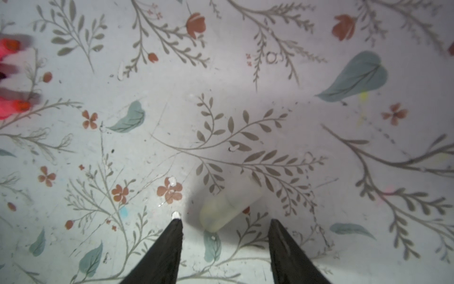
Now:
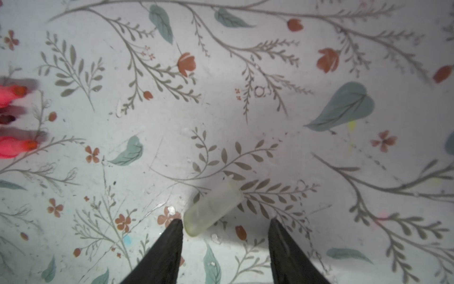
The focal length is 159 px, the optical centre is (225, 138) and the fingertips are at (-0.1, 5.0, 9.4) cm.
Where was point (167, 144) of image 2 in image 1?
[170, 110]
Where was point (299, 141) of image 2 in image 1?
[309, 111]
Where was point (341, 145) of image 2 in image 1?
[351, 117]
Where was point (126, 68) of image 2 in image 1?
[130, 27]
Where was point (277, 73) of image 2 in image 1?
[290, 38]
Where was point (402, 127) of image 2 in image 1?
[413, 100]
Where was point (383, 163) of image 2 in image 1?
[392, 136]
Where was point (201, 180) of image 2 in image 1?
[205, 150]
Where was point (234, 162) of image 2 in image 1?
[240, 132]
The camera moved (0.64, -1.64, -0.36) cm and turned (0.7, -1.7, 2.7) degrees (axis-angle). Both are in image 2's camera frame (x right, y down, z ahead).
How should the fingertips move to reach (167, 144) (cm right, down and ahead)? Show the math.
Same point in image 1: (170, 110)
Lens distortion: small, but non-square pixels can throw off triangulation
Estimated depth ≈ 10.1 cm
Right of the camera = (x − centre x) × depth / focal length = (167 − 225) × 10.1 / 159 = -3.7 cm
Down from the camera = (y − centre y) × depth / focal length = (144 − 138) × 10.1 / 159 = 0.4 cm
From the fingertips = (right, down, depth) − fingertips = (-3.7, 0.4, 10.1) − (-0.1, 5.0, 9.4) = (-3.6, -4.6, 0.7) cm
Between the fingers? no
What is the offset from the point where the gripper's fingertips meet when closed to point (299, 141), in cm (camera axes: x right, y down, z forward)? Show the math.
Same point in image 1: (309, 111)
Lens distortion: small
Without the rotation = (309, 111) rotated by (-0.7, 1.7, -2.7) degrees = (314, 108)
Disparity in y = 108 − 141 = -33 px
Pixels from centre = 108 − 138 = -30 px
Depth = (focal length × move down − pixels from centre × move ahead) / disparity = (159 × (-1.64) − (-30) × (-0.36)) / (-33) = (-260.76 − 10.8) / (-33) = -271.56 / (-33) = 8.2 cm
Right of the camera = (x − centre x) × depth / focal length = (299 − 225) × 8.2 / 159 = 3.8 cm
Down from the camera = (y − centre y) × depth / focal length = (141 − 138) × 8.2 / 159 = 0.2 cm
From the fingertips = (right, down, depth) − fingertips = (3.8, 0.2, 8.2) − (-0.1, 5.0, 9.4) = (3.9, -4.8, -1.2) cm
Between the fingers? no
